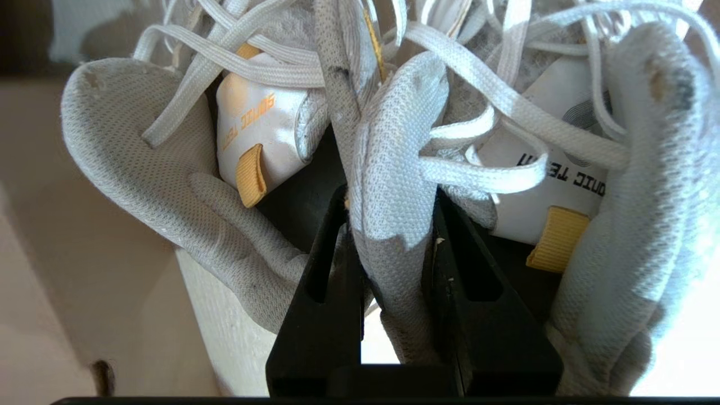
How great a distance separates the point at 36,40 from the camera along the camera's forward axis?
9.04 inches

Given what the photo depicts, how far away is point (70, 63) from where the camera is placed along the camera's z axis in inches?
9.20

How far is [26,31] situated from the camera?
0.746 ft

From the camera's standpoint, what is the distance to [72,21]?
8.81 inches

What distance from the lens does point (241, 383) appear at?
35.5 cm

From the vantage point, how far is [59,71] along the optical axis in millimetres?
236
